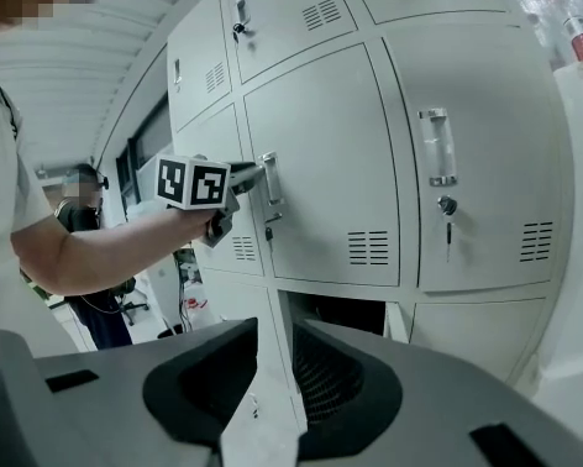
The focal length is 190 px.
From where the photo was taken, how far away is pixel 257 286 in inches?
17.94

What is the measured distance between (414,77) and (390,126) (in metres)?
0.088

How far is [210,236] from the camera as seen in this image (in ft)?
1.021

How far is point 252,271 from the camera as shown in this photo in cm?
45.0

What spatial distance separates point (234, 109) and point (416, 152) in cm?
37.5

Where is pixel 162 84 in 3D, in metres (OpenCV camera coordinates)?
(-1.417, -1.672, 1.436)

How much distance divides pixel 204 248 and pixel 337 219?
0.411 meters

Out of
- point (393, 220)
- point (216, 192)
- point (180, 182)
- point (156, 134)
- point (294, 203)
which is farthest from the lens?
point (156, 134)

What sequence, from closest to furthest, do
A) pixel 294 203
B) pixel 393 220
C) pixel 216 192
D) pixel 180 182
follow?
pixel 180 182 → pixel 216 192 → pixel 393 220 → pixel 294 203

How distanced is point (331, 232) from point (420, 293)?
0.187 metres

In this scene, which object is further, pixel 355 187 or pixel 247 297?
pixel 247 297

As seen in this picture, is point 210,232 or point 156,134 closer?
point 210,232

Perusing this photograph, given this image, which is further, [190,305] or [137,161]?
[137,161]

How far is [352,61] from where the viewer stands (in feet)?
0.754

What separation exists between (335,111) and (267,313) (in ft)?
1.547

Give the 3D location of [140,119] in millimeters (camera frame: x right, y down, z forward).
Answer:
(-2126, -1628, 1881)

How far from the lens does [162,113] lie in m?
1.790

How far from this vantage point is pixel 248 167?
1.122 ft

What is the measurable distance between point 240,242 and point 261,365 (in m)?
0.433

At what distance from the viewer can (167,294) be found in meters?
1.320

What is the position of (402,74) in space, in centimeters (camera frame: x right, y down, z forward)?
(17.0, -23.4, 20.4)

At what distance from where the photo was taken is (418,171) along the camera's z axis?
0.770 ft

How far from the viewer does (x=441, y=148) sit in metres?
0.208
